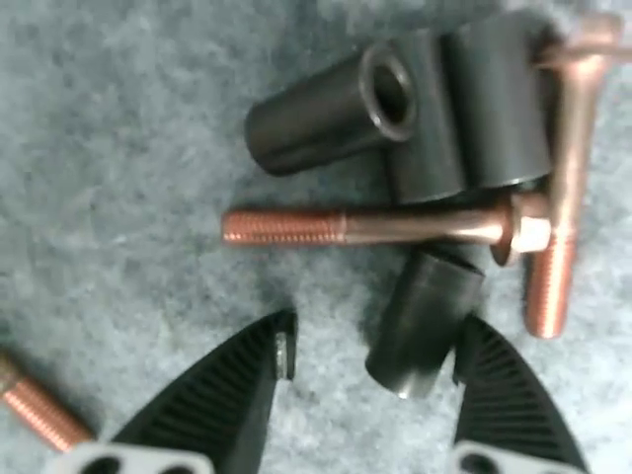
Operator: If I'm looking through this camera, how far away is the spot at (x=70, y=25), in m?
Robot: About 0.092 m.
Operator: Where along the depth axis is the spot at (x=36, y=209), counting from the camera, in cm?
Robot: About 10.2 cm.
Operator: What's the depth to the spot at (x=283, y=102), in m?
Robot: About 0.081 m.
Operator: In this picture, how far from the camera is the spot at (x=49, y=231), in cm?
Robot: About 10.3 cm.
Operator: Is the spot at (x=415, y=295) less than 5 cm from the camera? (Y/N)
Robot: N.
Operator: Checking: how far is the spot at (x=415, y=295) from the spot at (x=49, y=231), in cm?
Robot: About 8.5 cm.
